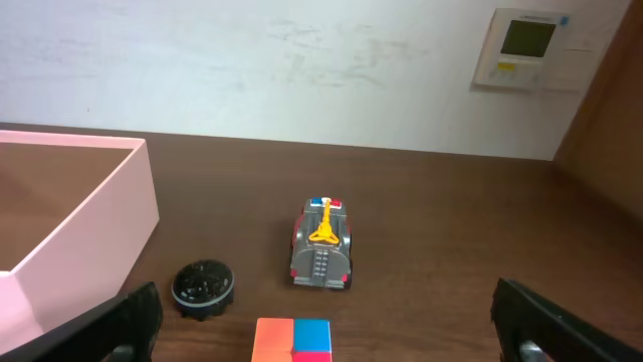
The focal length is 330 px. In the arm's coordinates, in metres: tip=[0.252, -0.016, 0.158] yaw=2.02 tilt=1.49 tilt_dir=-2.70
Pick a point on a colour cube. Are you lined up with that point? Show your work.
Colour cube: at (292, 340)
Going straight down, the gripper lands: below the image
Offset right in the image ≈ -0.006 m
Offset up in the image ≈ 0.067 m
Image right, in the arm's axes = (cos(yaw), sin(yaw)) = (cos(2.02), sin(2.02)) = (-0.434, 0.901)
Image up, in the arm's axes = (-sin(yaw), cos(yaw)) = (-0.901, -0.434)
Move = offset right × image right + offset up × image up = -0.006 × (-0.434, 0.901) + 0.067 × (-0.901, -0.434) = (-0.058, -0.034) m
Goal = tip + move = (0.252, -0.016) + (-0.058, -0.034) = (0.194, -0.050) m
Distance to move = √((-0.058)² + (-0.034)²) = 0.067 m
Lined up (within 0.02 m)? 0.067 ≥ 0.02, so no
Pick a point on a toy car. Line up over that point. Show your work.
Toy car: at (322, 246)
Going straight down, the gripper lands: below the image
Offset right in the image ≈ 0.011 m
Offset up in the image ≈ 0.138 m
Image right, in the arm's axes = (cos(yaw), sin(yaw)) = (cos(2.02), sin(2.02)) = (-0.434, 0.901)
Image up, in the arm's axes = (-sin(yaw), cos(yaw)) = (-0.901, -0.434)
Move = offset right × image right + offset up × image up = 0.011 × (-0.434, 0.901) + 0.138 × (-0.901, -0.434) = (-0.129, -0.050) m
Goal = tip + move = (0.252, -0.016) + (-0.129, -0.050) = (0.123, -0.066) m
Distance to move = √((-0.129)² + (-0.050)²) = 0.138 m
Lined up to begin with (within 0.02 m)? 0.138 ≥ 0.02, so no
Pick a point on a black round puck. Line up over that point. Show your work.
Black round puck: at (202, 287)
Going straight down, the gripper lands: below the image
Offset right in the image ≈ -0.086 m
Offset up in the image ≈ 0.130 m
Image right, in the arm's axes = (cos(yaw), sin(yaw)) = (cos(2.02), sin(2.02)) = (-0.434, 0.901)
Image up, in the arm's axes = (-sin(yaw), cos(yaw)) = (-0.901, -0.434)
Move = offset right × image right + offset up × image up = -0.086 × (-0.434, 0.901) + 0.130 × (-0.901, -0.434) = (-0.080, -0.134) m
Goal = tip + move = (0.252, -0.016) + (-0.080, -0.134) = (0.172, -0.150) m
Distance to move = √((-0.080)² + (-0.134)²) = 0.156 m
Lined up to begin with (within 0.02 m)? 0.156 ≥ 0.02, so no
